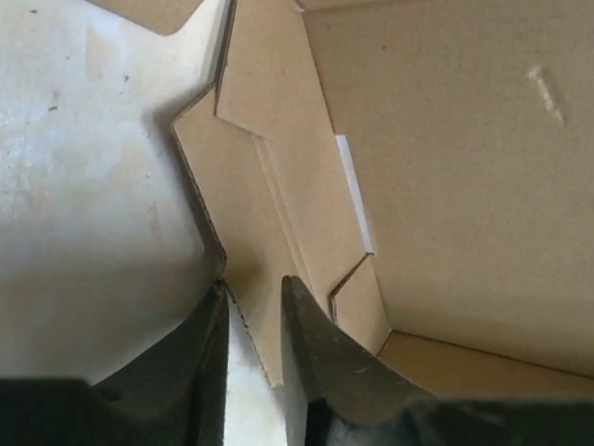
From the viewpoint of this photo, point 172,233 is 136 mm away.
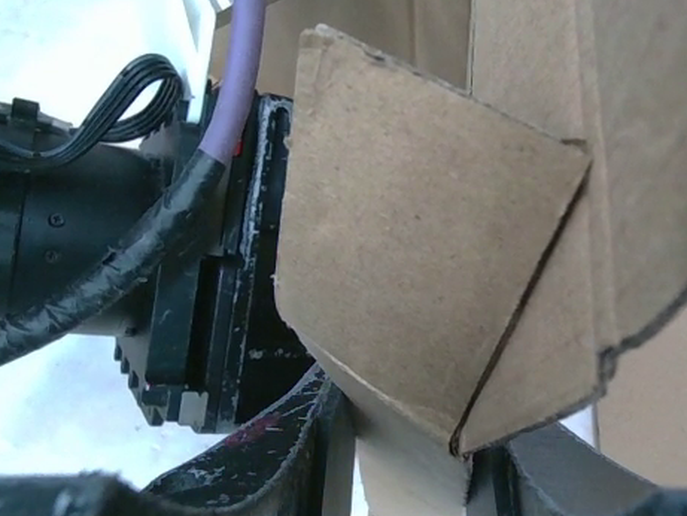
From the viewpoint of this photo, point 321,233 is 84 mm away.
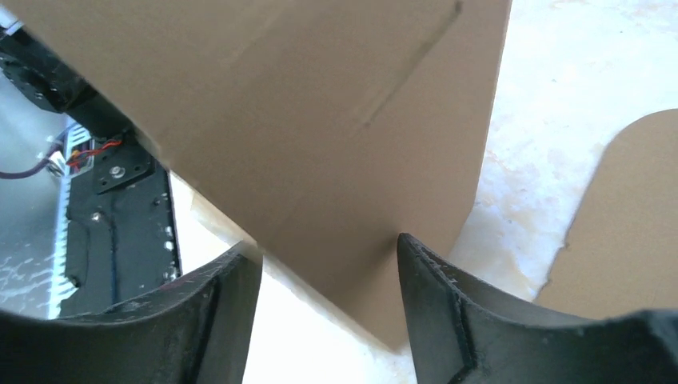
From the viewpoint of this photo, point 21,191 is 415 mm away.
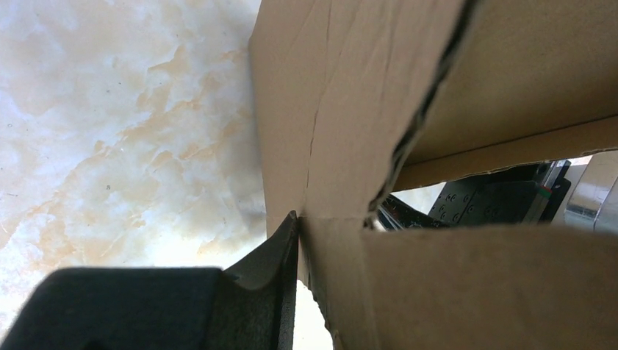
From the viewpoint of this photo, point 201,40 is 219 mm away.
